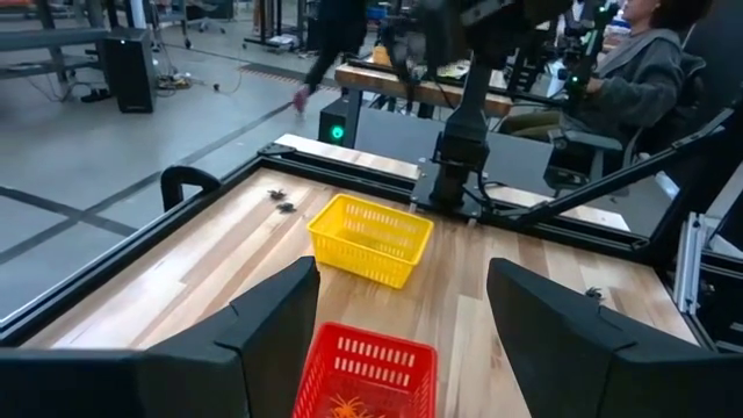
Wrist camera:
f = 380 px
the red basket at (367, 367) offset left or right of the jaws (cm; use signs: + is right):
-1.7
Euclidean distance to the yellow basket at (346, 242) from fingertips (cm):
37.5
the red basket at (367, 367) forward offset from fingertips along the approach axis (cm):
20.0
